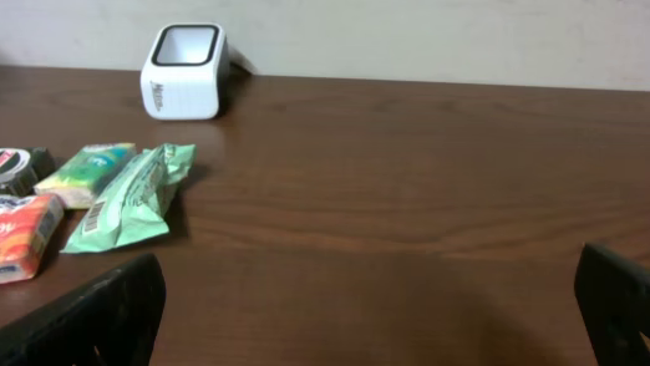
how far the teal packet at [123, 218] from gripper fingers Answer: 27.0 centimetres.
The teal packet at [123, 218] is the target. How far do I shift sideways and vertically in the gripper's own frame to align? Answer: 17.8 centimetres to the left, then 10.5 centimetres down.
